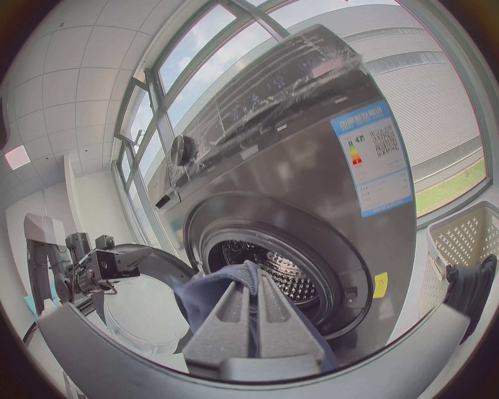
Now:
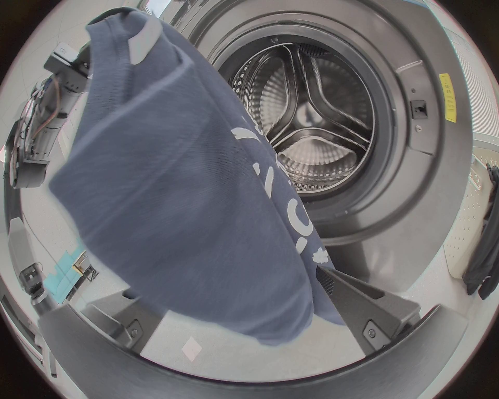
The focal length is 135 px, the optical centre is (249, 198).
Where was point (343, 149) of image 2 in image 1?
hidden
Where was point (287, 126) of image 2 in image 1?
hidden
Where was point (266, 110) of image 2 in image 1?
hidden
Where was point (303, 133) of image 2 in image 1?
hidden
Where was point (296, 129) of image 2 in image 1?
hidden
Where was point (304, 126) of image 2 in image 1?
hidden
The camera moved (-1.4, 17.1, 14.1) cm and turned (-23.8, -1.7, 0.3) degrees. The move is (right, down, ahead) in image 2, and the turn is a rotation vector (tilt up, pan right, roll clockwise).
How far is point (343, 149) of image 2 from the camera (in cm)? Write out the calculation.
Same point in image 1: hidden, so can't triangulate
Depth ≈ 37.7 cm
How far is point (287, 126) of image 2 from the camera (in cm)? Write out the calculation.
Same point in image 1: hidden, so can't triangulate
Depth ≈ 42.4 cm
